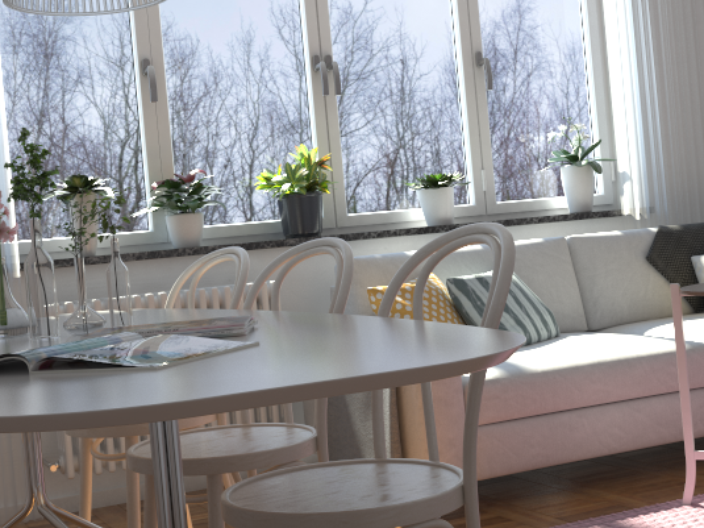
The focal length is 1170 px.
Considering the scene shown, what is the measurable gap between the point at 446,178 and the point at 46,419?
399cm

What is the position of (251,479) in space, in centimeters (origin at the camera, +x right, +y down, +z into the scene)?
(-17, 37, 201)

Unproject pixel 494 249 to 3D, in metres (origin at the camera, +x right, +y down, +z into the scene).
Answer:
(0.23, -0.02, 1.93)

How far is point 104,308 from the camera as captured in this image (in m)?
4.19

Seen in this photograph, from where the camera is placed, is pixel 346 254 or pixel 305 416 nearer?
pixel 346 254

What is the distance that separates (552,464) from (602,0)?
2685mm

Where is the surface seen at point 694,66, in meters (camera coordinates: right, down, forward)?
(1.60, -0.93, 5.53)

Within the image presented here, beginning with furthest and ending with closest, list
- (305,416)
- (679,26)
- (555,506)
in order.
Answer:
1. (679,26)
2. (305,416)
3. (555,506)

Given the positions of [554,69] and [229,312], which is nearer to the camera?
[229,312]

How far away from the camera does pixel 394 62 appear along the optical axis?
5.21 meters

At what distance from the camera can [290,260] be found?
2.69 metres

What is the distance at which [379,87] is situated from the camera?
17.0ft

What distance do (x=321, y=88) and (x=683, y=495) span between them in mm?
2325

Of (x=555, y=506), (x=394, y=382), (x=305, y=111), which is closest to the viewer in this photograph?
(x=394, y=382)

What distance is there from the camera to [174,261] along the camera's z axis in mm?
4495

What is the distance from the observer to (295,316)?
2251 mm

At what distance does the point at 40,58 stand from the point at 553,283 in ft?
7.35

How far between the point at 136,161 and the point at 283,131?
0.67 metres

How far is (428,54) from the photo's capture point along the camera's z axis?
529 cm

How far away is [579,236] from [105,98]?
204 centimetres

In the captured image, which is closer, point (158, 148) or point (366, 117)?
point (158, 148)

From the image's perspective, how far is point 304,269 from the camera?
473cm

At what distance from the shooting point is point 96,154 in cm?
463
